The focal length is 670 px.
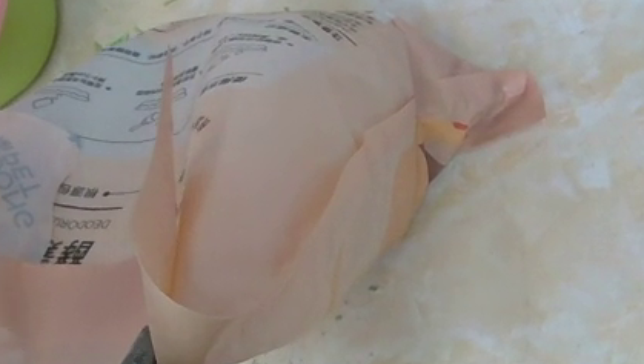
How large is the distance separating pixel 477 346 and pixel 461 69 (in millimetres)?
128

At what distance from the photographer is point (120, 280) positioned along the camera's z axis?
0.172 metres

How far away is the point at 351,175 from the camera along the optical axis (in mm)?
188

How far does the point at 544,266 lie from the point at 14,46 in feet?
1.094

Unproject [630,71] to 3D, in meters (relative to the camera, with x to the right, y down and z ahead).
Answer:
(0.129, -0.046, 0.318)

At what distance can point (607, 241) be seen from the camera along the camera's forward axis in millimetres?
309

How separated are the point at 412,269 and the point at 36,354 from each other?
208 mm

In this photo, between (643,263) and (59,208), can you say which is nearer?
(59,208)

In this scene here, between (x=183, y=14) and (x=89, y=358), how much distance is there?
292 millimetres

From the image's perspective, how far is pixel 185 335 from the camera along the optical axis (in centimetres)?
10.9

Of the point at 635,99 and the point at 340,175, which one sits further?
the point at 635,99

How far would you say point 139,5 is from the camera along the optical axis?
16.87 inches

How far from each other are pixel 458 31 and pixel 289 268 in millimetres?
231

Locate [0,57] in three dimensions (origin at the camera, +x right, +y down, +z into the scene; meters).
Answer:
(-0.204, -0.081, 0.402)

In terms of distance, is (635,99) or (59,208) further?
(635,99)

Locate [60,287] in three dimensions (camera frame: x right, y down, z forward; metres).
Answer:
(-0.072, 0.029, 0.172)

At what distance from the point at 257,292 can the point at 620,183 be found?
0.222 metres

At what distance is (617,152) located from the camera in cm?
31.4

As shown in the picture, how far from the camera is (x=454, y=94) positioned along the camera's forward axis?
0.320 meters

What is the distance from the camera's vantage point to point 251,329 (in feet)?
0.423

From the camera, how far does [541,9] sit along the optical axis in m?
0.337
